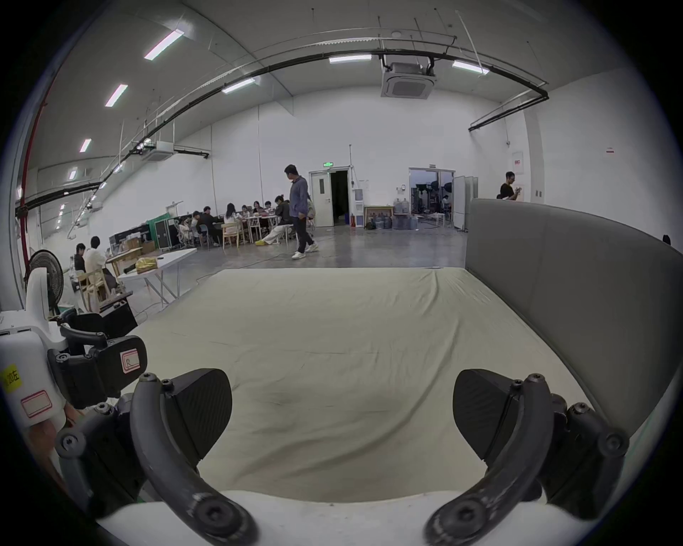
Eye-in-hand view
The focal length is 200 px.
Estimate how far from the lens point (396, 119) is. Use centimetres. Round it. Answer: 548 centimetres.
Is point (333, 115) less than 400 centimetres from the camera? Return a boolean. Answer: False
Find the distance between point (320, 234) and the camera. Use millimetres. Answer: 5981 millimetres.
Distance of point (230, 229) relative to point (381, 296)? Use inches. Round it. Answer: 204 inches.
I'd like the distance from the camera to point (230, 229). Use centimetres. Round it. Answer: 488 centimetres.
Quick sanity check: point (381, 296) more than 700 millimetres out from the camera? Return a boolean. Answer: True
